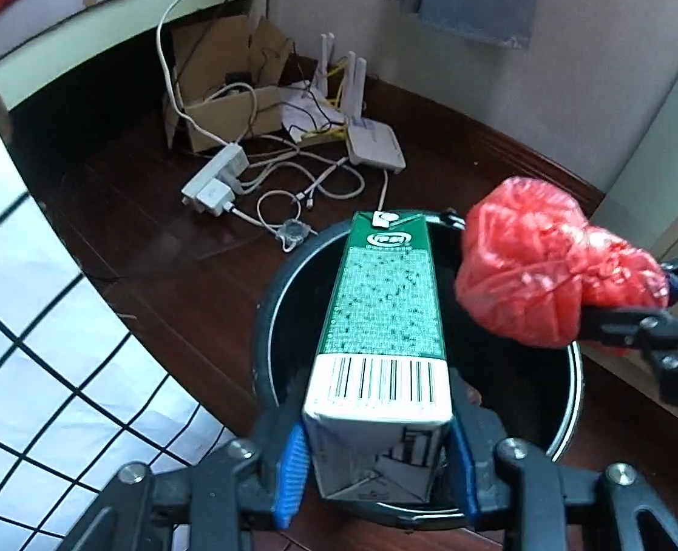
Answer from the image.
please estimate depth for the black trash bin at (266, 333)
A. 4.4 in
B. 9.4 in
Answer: B. 9.4 in
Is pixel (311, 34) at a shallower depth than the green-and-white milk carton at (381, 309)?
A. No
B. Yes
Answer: A. No
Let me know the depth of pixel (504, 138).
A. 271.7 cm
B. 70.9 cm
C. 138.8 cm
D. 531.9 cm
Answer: B. 70.9 cm
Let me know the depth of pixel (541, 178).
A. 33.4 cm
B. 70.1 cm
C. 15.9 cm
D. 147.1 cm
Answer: B. 70.1 cm
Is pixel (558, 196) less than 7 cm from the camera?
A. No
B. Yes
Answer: A. No
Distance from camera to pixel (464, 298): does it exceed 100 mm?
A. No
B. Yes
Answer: B. Yes
